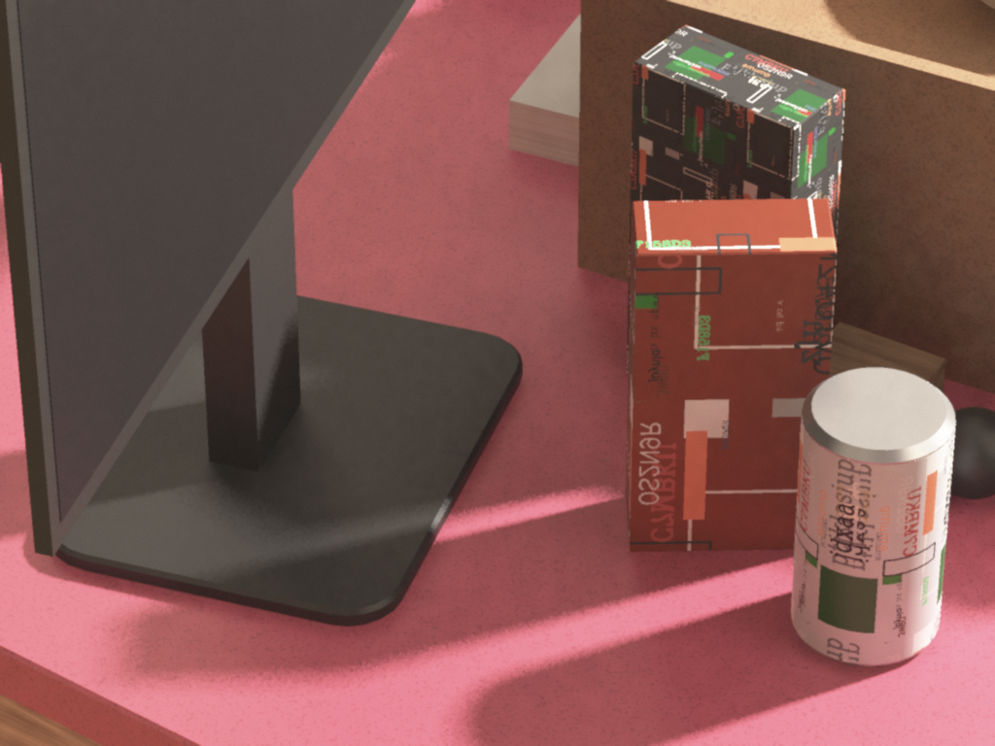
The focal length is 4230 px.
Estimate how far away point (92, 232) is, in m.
1.664
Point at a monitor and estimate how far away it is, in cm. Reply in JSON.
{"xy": [181, 232], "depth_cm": 176.4}
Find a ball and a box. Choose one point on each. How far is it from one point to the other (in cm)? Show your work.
Ball: at (974, 454), depth ≈ 193.3 cm
Box: at (723, 367), depth ≈ 186.7 cm
Difference in the image plane ≈ 12.4 cm
Depth difference = 193.3 - 186.7 = 6.6 cm
Straight-line distance = √(difference in the image plane² + depth difference²) = √(12.4² + 6.6²) = 14.0 cm
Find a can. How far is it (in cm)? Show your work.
Location: (872, 516)
Edges: (865, 666), (880, 368)
Size in the image = √((880 - 865)² + (666 - 368)²) = 298 px
Physical size ≈ 13.3 cm
Distance from the camera = focal length × physical size / size in the image = 4230 × 13.3 / 298 = 188.8 cm
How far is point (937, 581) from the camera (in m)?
1.855
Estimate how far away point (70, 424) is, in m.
1.682
